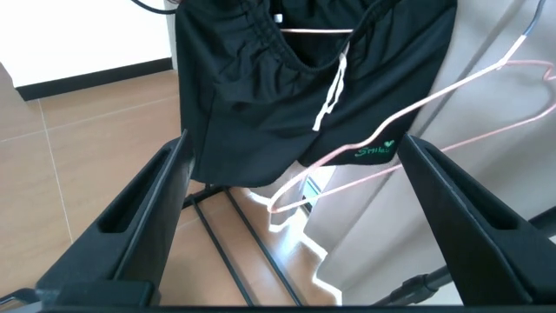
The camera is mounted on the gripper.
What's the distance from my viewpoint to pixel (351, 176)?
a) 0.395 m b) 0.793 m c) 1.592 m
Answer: b
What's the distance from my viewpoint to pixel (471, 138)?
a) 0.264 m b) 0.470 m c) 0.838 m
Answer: b
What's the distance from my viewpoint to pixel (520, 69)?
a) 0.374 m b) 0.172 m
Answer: a
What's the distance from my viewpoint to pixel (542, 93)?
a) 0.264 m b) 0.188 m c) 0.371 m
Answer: c
